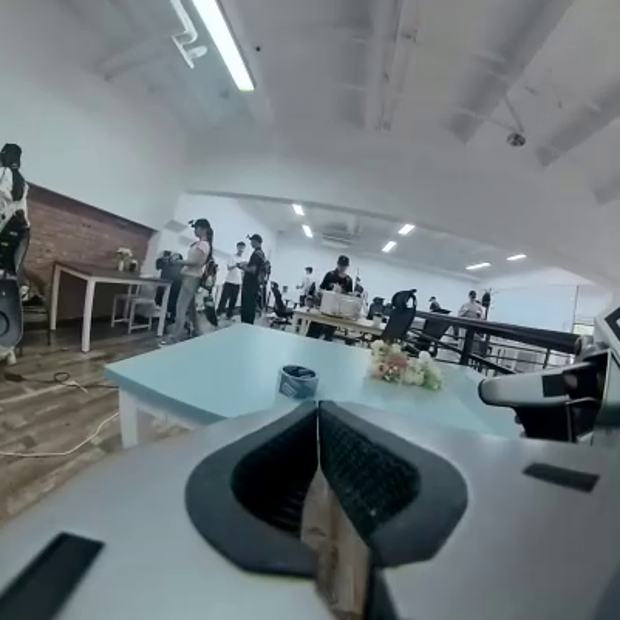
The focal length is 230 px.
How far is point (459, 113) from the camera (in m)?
2.332
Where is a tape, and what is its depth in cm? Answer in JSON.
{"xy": [299, 384], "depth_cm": 45.5}
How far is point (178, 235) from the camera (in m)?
3.527
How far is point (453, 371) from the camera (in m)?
0.912
